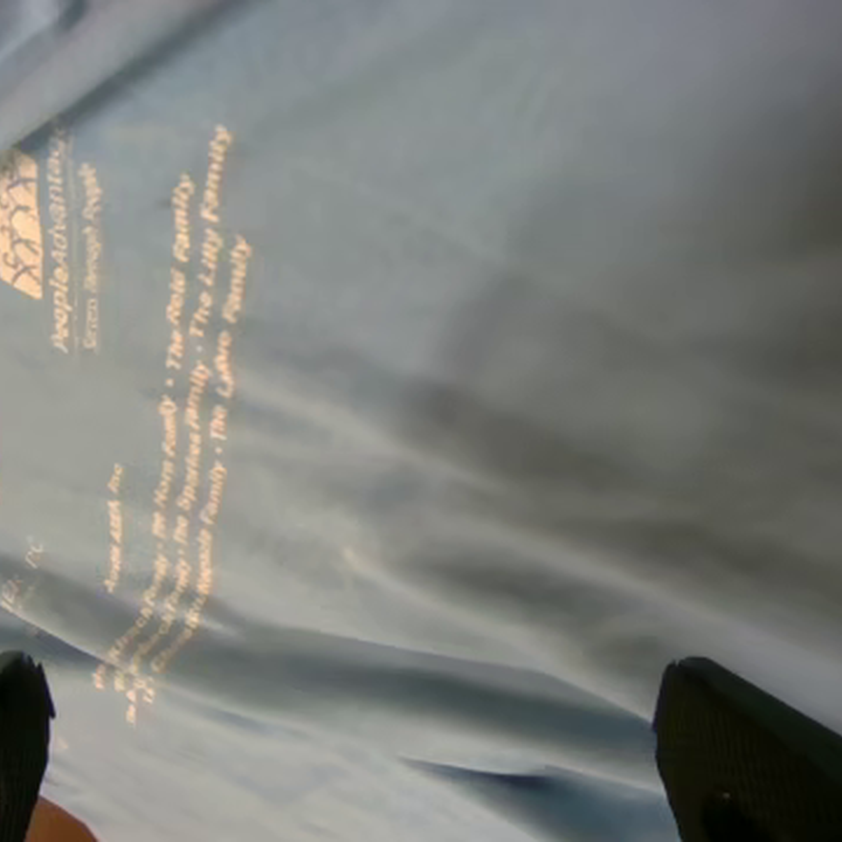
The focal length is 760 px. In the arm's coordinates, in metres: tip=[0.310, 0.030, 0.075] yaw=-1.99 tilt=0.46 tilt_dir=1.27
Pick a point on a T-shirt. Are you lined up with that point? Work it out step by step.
T-shirt: pixel (361, 366)
Going straight down, the gripper lands at: (524, 422)
Error right in the image: about -0.038 m
Error up in the image: about 0.005 m
Image right, in the arm's axes = (cos(yaw), sin(yaw)) = (cos(-1.99), sin(-1.99)) = (-0.407, -0.913)
Image up, in the arm's axes = (-sin(yaw), cos(yaw)) = (0.913, -0.407)
Move = error right * image right + error up * image up = -0.038 * (-0.407, -0.913) + 0.005 * (0.913, -0.407) = (0.020, 0.033) m
Target = tip + move = (0.310, 0.030) + (0.020, 0.033) = (0.330, 0.063) m
Distance to move = sqrt(0.020^2 + 0.033^2) = 0.039 m
Lined up (within 0.02 m)? 0.039 >= 0.02, so no
